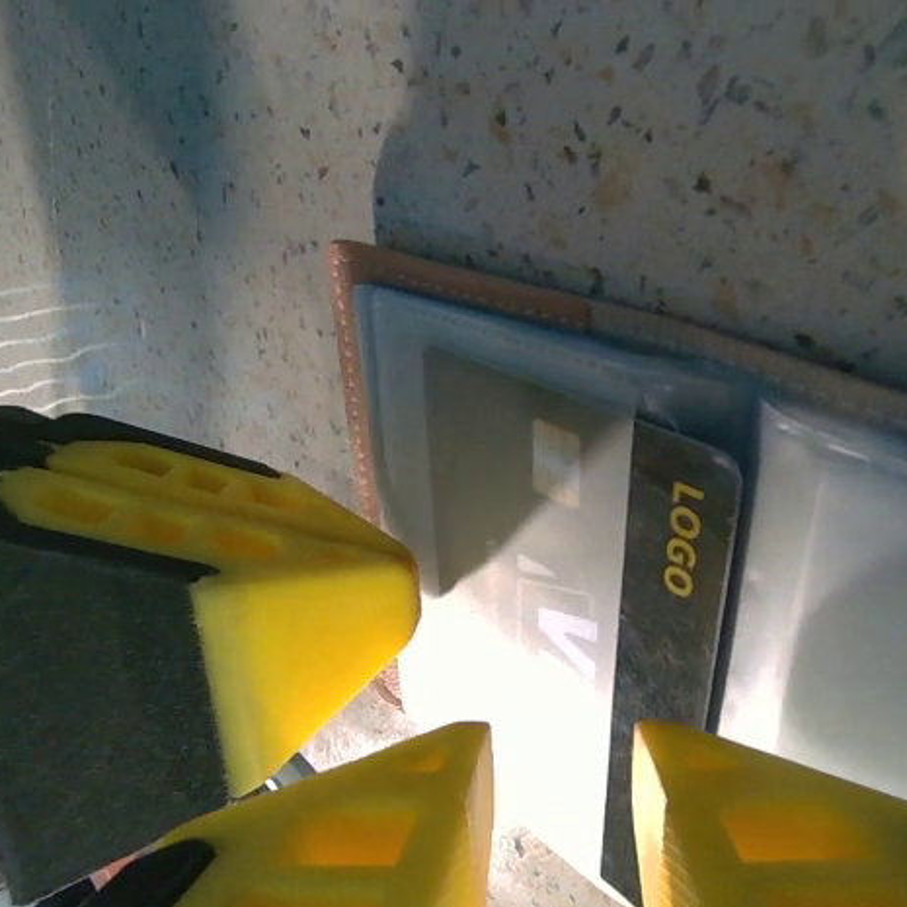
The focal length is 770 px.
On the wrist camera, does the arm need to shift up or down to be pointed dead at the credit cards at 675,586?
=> Up.
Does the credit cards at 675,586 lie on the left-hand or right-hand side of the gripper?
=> Right.
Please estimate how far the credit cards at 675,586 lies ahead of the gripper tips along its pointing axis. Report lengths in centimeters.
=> Approximately 1.1 cm.
